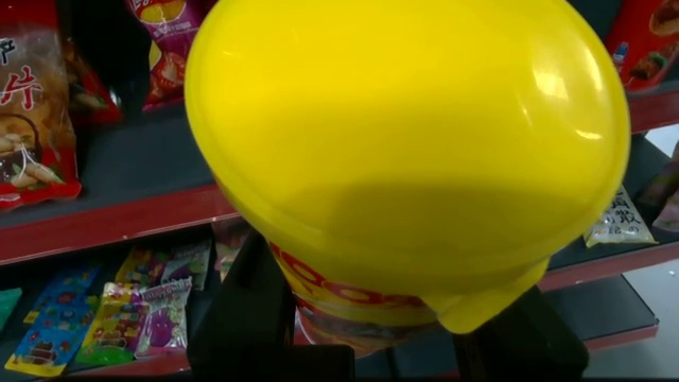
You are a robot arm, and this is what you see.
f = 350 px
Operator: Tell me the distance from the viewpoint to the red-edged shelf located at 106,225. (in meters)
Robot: 0.353 meters
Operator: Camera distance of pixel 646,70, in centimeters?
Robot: 36.4 centimeters
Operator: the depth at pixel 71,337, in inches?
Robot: 27.2 inches
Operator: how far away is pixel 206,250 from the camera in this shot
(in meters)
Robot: 0.787 meters
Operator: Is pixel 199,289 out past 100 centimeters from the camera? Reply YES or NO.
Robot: NO
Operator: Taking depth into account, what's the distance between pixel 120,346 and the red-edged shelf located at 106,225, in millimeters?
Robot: 452 millimeters
